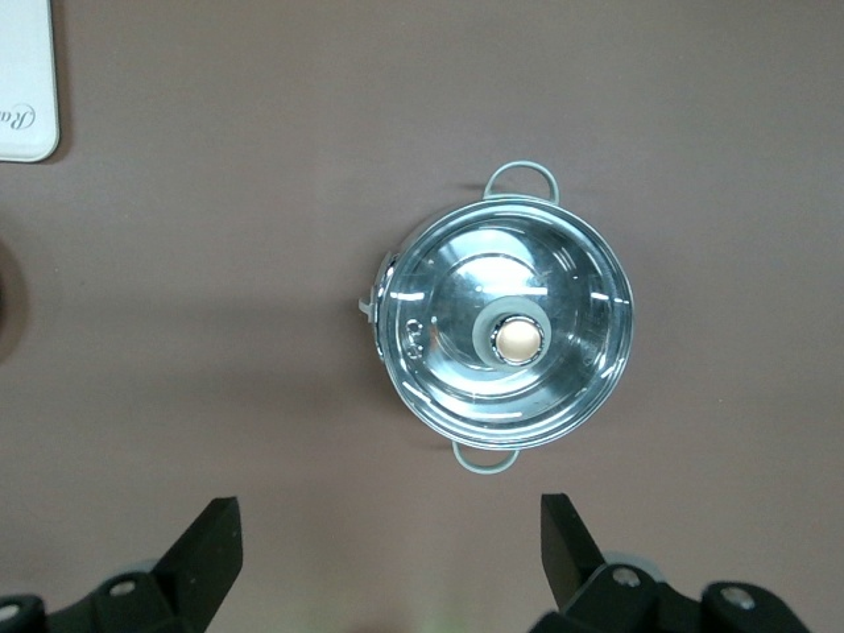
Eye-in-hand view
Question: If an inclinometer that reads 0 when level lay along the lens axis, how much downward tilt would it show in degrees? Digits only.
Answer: 81

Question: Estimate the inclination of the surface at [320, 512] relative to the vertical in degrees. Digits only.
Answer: 90

